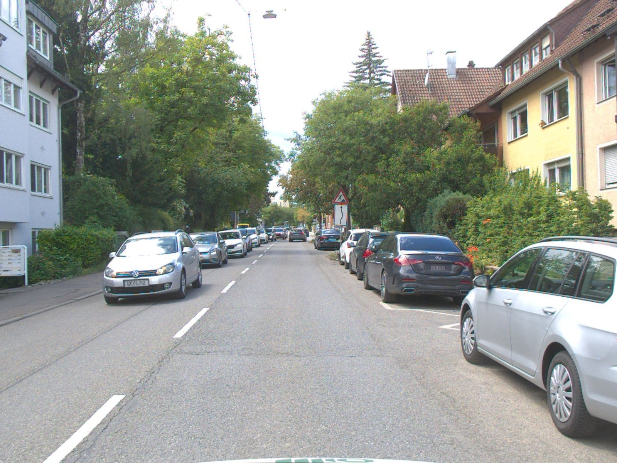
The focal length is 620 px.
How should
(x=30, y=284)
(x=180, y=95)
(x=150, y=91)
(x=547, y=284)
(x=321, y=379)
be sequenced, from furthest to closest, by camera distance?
1. (x=150, y=91)
2. (x=180, y=95)
3. (x=30, y=284)
4. (x=321, y=379)
5. (x=547, y=284)

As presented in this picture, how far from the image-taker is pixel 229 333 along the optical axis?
9036 mm

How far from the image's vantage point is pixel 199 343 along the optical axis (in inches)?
332

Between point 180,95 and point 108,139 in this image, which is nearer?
point 108,139

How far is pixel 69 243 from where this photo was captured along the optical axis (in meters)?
22.7

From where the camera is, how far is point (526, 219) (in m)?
16.7

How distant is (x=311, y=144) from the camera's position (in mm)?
29360

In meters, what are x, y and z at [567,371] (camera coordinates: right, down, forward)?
(2.01, 1.03, 4.88)

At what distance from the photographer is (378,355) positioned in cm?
771

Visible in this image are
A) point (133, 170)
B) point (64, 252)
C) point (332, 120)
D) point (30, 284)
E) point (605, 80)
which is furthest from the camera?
point (133, 170)

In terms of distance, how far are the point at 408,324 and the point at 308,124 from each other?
23.2 meters

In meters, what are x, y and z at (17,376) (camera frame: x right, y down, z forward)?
(-3.23, 1.54, 6.85)

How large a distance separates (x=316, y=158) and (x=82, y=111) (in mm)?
12880

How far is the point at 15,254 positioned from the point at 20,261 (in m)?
0.24

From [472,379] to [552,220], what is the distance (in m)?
9.71

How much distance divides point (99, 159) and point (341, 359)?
97.9ft

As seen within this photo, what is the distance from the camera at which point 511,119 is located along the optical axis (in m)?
29.8

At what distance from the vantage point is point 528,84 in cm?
2620

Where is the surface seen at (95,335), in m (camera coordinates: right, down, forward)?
(-3.27, 1.51, 9.48)

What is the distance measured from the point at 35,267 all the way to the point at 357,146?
14621 millimetres

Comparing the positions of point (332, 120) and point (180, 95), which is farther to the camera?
point (180, 95)

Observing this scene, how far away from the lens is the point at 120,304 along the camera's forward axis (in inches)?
535

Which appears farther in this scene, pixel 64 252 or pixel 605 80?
pixel 64 252
